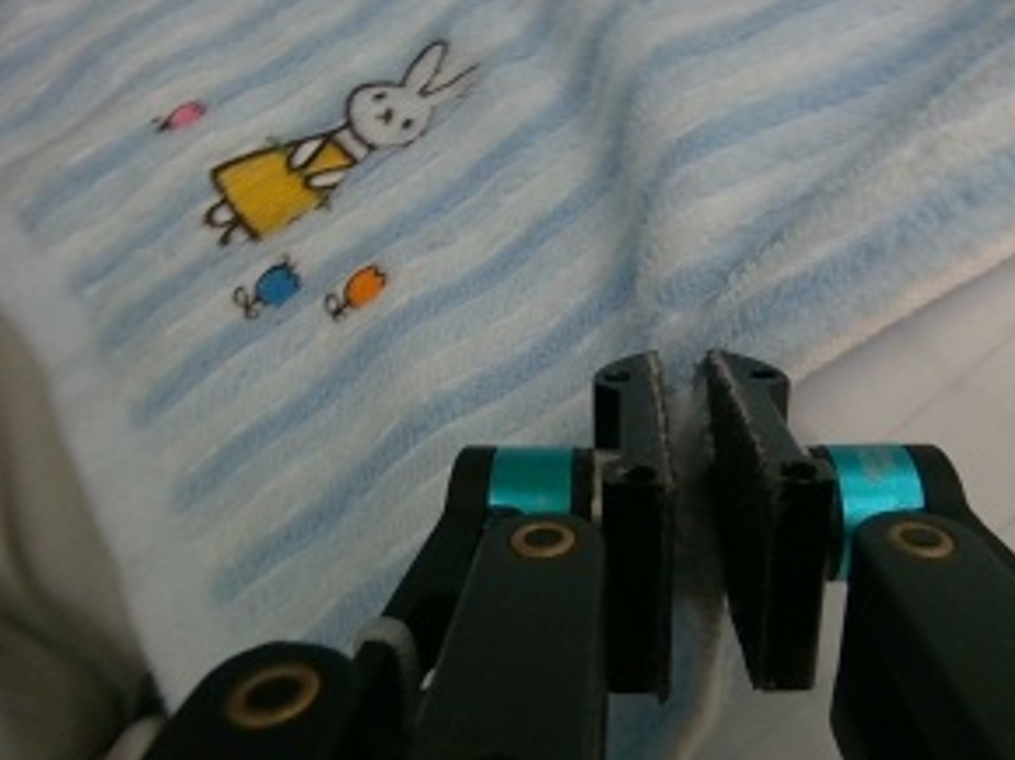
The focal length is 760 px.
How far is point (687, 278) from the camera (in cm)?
10.5
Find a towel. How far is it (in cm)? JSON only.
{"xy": [341, 201], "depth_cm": 13.2}
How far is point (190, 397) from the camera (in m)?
0.112
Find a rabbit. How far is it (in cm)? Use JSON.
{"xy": [278, 183], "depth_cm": 13.8}
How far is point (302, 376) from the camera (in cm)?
11.2
